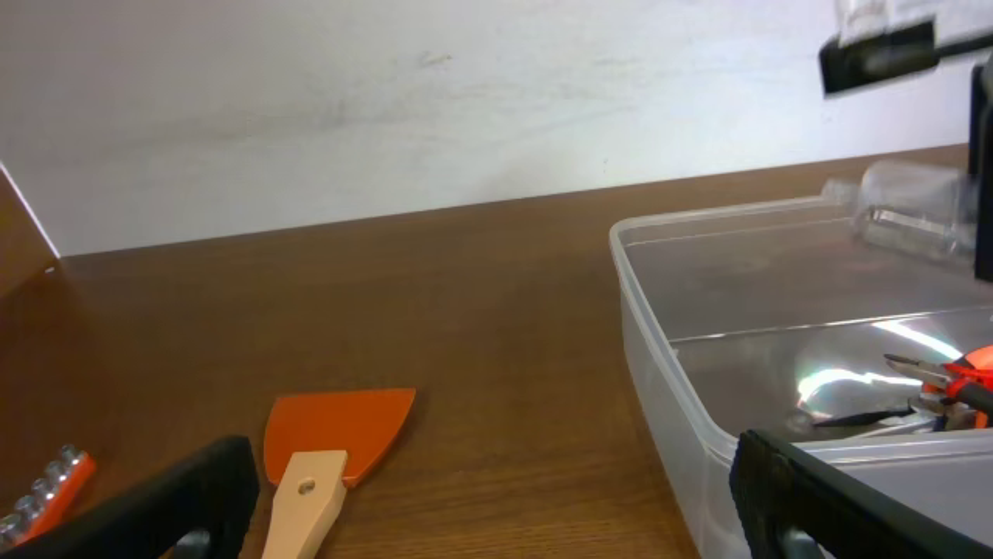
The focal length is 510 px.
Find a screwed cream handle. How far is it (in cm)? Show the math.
Position in the image: (307, 499)
Edge pixels: (273, 498), (339, 511)
Apparent size = √((339 - 273)² + (511 - 498)²) = 67 px
True size ≈ 3.6 cm
Depth = focal length · true size / apparent size = 510 · 3.6 / 67 = 27.4 cm
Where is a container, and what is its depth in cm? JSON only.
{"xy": [770, 305], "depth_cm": 35.3}
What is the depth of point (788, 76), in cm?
56.1
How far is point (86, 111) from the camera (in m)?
0.553
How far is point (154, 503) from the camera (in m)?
0.068
